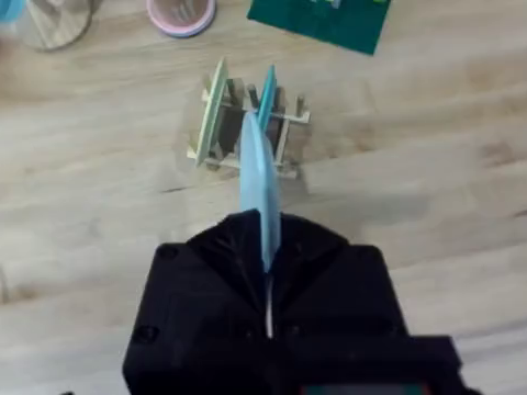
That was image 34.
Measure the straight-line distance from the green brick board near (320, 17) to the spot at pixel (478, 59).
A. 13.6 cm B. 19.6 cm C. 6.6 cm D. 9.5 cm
B. 19.6 cm
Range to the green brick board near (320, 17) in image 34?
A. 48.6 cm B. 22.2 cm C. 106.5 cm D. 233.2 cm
A. 48.6 cm
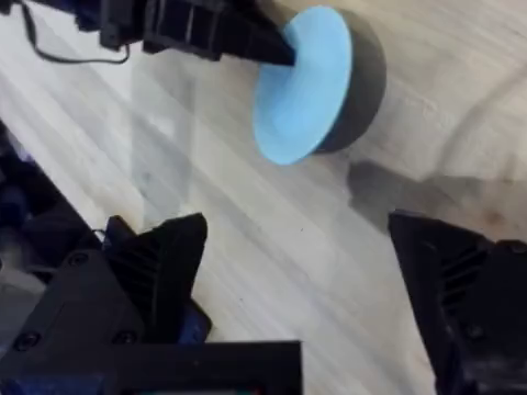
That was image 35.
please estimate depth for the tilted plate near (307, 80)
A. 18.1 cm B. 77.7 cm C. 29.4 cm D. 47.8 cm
C. 29.4 cm
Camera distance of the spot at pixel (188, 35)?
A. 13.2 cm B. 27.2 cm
B. 27.2 cm
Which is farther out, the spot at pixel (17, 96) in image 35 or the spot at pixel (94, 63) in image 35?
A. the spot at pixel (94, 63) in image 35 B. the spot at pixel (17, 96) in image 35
B. the spot at pixel (17, 96) in image 35
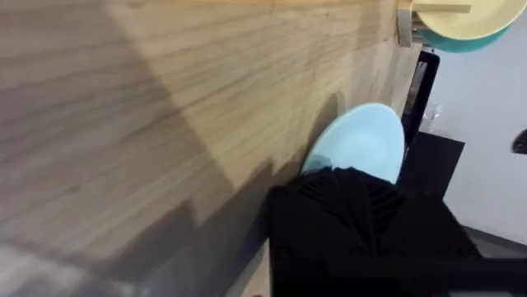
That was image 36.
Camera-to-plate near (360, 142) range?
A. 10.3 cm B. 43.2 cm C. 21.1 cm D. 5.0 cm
C. 21.1 cm
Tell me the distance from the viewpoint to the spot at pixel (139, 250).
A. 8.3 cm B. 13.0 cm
A. 8.3 cm
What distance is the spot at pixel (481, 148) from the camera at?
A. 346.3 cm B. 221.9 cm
B. 221.9 cm
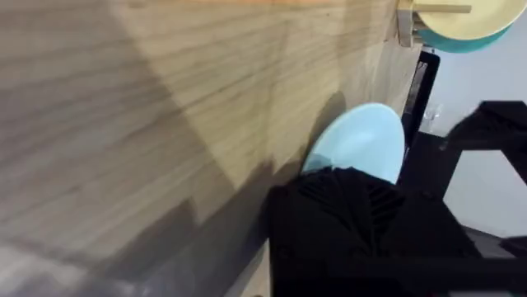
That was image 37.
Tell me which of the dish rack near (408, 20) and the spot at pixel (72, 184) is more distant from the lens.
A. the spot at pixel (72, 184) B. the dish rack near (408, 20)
B. the dish rack near (408, 20)
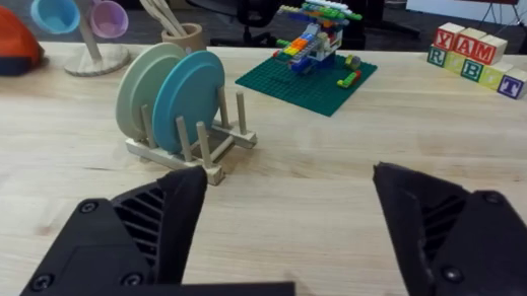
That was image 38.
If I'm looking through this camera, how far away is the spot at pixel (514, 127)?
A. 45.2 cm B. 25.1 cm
A. 45.2 cm
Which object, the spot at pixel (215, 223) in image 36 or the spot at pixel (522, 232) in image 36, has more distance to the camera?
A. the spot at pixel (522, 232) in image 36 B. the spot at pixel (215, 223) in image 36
A. the spot at pixel (522, 232) in image 36
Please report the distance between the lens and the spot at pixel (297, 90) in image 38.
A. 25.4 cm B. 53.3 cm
B. 53.3 cm
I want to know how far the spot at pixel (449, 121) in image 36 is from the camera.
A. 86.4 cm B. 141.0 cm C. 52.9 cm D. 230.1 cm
D. 230.1 cm
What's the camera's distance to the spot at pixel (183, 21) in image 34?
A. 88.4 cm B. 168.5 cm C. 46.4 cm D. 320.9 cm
C. 46.4 cm
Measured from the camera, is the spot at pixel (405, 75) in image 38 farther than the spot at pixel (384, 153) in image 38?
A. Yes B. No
A. Yes
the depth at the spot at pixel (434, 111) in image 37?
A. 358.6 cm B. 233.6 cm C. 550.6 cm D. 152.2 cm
B. 233.6 cm
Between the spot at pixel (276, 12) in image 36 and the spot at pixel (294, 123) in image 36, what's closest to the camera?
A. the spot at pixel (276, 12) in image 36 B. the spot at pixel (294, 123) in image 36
A. the spot at pixel (276, 12) in image 36
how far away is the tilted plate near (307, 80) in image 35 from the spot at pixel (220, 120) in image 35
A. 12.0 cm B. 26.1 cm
A. 12.0 cm
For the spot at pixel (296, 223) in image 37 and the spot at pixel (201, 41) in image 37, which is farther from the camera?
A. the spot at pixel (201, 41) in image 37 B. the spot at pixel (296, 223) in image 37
B. the spot at pixel (296, 223) in image 37
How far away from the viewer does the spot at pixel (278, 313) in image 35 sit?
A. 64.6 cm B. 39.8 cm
B. 39.8 cm
